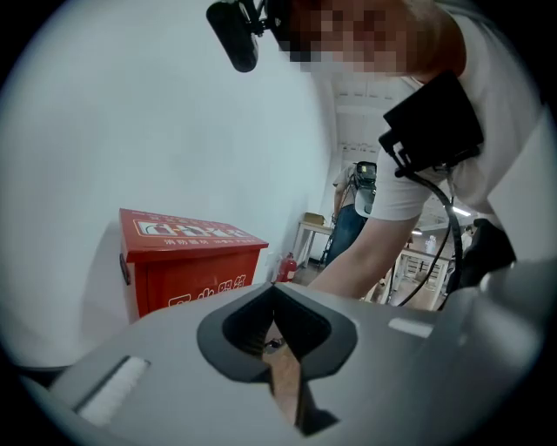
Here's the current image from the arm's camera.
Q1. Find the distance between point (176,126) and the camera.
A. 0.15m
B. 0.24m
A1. B

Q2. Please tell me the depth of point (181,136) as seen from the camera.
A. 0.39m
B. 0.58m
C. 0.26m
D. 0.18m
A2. C

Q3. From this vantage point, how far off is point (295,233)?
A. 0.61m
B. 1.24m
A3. B

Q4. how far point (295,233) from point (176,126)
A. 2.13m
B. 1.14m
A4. B

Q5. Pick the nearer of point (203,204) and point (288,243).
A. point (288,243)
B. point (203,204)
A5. B

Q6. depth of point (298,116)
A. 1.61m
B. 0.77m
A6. B

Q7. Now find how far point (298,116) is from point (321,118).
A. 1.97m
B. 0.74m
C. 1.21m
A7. B

